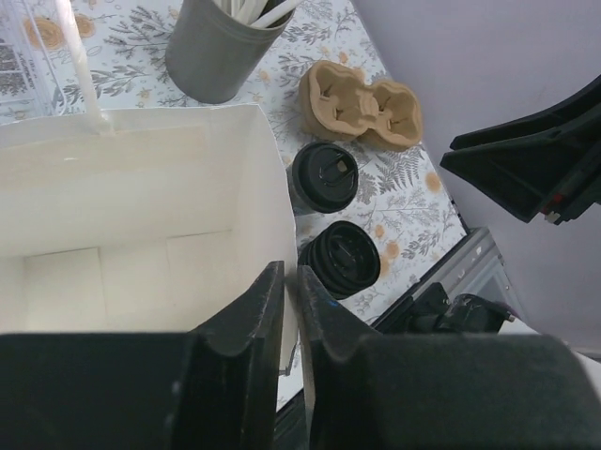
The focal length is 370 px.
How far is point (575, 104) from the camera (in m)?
0.268
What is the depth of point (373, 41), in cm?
71.2
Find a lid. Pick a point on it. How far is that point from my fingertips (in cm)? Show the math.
Where the fingertips would meet: at (289, 272), depth ~ 14.9 cm
Lid: at (324, 169), depth ~ 42.9 cm
Forward = object depth - fingertip depth = 42.9 - 14.9 = 28.0 cm
Right of the fingertips ~ 3.8 cm
Down from the fingertips ~ -8.7 cm
Total distance = sqrt(forward**2 + right**2 + down**2) = sqrt(28.0**2 + 3.8**2 + (-8.7)**2) = 29.6 cm
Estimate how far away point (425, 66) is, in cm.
66.5
